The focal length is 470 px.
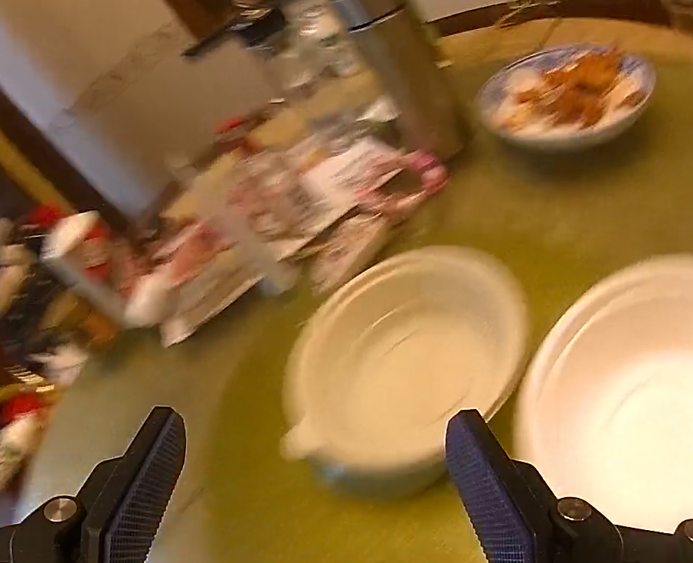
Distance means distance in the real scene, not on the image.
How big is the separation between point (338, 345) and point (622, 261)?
0.719 feet

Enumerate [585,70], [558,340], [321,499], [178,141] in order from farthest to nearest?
1. [178,141]
2. [585,70]
3. [321,499]
4. [558,340]

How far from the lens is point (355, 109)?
0.61 meters

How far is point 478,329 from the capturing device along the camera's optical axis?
300mm

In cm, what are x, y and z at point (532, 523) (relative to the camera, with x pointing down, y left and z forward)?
(4.4, -3.5, 7.4)

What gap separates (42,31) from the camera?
1370 mm

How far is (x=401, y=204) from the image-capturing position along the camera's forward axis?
413mm

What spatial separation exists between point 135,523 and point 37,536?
0.070ft

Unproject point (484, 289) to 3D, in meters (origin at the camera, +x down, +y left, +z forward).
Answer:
(0.005, -0.083, 0.277)

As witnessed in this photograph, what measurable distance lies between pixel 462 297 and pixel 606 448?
0.13 m

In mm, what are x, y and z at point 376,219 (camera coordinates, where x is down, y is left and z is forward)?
(-55, -27, 415)

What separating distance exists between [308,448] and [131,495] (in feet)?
0.61

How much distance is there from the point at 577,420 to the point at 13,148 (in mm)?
1931

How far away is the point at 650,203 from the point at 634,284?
0.524 feet

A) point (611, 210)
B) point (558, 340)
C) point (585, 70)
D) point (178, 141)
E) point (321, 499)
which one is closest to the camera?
point (558, 340)

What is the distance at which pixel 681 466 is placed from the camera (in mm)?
185

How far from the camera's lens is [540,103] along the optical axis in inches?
16.75

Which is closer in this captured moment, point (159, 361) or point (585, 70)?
point (585, 70)

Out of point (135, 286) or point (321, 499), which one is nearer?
point (321, 499)

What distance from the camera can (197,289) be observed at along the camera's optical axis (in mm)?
500

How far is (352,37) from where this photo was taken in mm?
393

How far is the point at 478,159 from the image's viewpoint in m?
0.44

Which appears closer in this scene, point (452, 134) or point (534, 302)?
point (534, 302)
